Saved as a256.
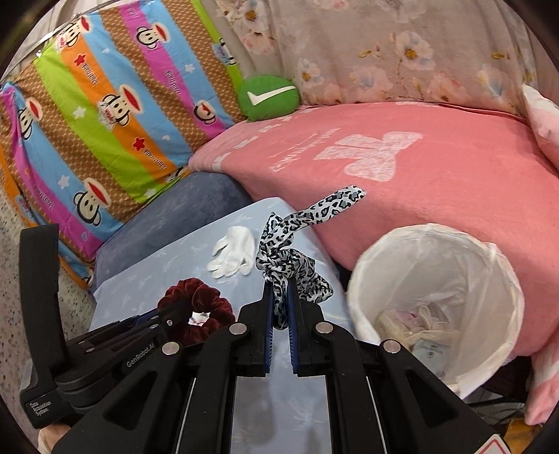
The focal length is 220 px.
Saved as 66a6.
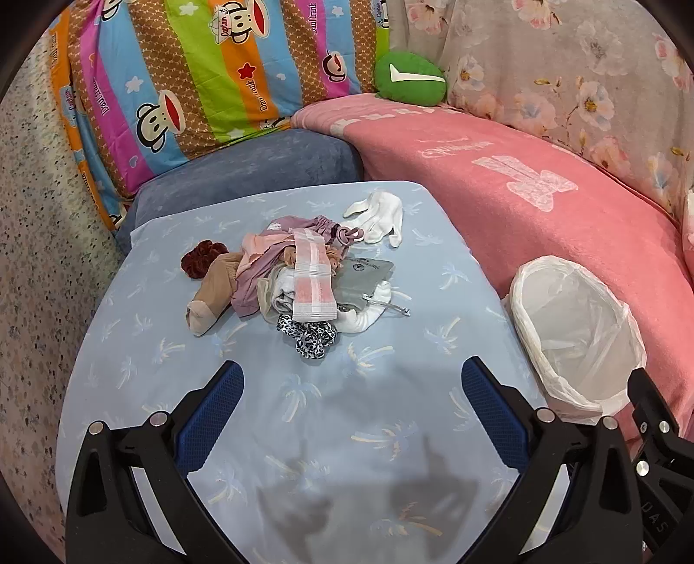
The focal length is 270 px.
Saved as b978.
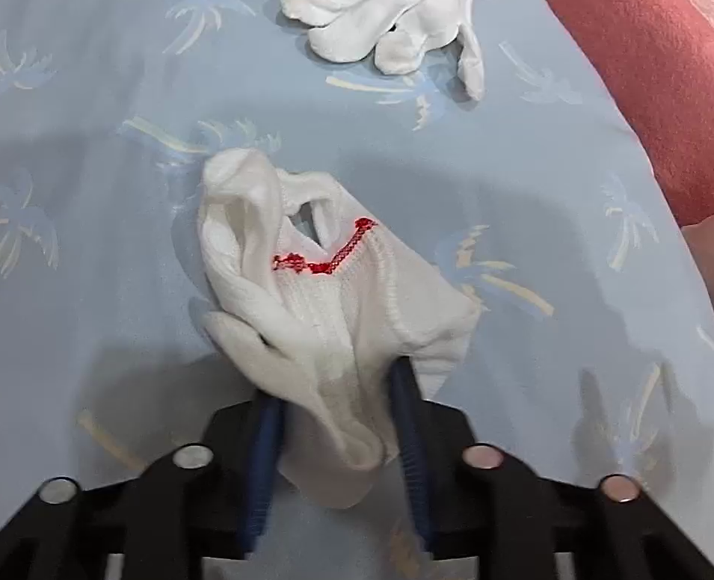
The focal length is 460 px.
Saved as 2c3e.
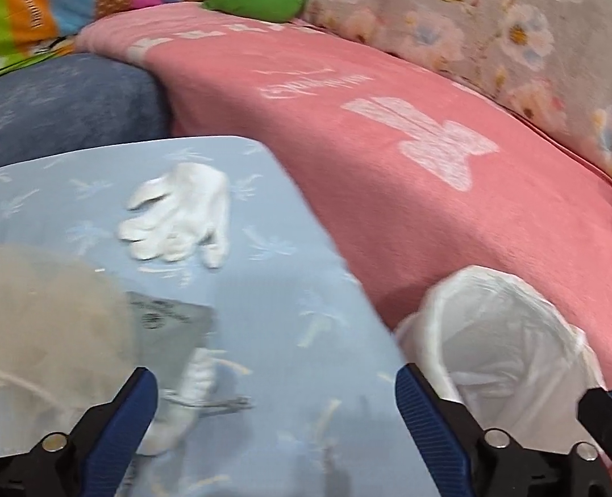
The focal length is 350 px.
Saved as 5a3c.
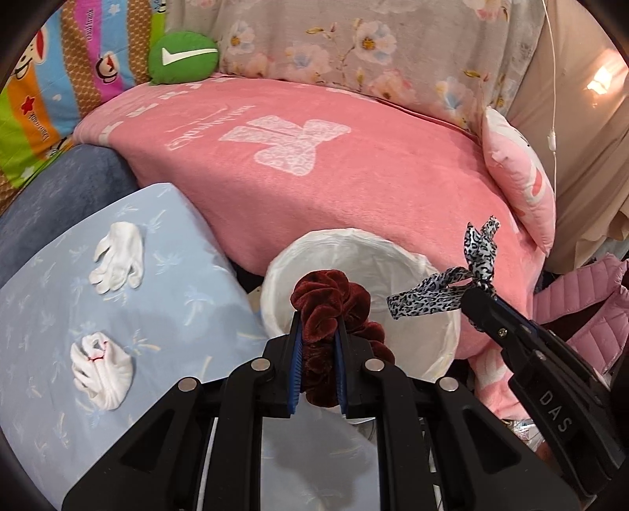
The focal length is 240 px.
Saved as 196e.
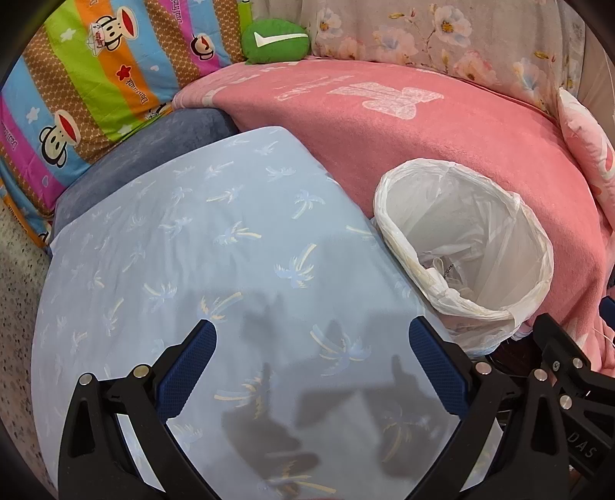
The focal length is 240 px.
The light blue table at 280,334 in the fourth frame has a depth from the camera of 24.9 cm.
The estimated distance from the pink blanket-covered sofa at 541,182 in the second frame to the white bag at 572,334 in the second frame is 33.5 cm.
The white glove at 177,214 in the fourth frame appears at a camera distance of 28.6 cm.
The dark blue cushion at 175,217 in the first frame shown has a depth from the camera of 72.1 cm.
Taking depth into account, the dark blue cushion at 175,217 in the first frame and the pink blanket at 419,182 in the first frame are 74.9 cm apart.
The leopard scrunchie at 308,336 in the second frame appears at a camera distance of 25.6 cm.
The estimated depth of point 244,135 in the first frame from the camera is 94.1 cm.
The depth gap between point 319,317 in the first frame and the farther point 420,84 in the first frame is 47.7 cm.
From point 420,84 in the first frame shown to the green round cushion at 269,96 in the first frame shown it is 79.1 cm.
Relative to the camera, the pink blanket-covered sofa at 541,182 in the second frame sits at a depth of 45.9 cm.
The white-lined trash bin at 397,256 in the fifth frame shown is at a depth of 34.7 cm.
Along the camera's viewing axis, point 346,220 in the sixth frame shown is 26.4 cm out.
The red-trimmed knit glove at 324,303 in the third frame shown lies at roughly 12.3 cm from the camera.
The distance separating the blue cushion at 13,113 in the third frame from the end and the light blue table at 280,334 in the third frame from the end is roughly 61.8 cm.
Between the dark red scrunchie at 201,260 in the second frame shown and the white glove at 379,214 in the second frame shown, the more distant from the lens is the white glove.
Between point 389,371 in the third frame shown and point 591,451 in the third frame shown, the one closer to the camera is point 389,371 in the third frame shown.
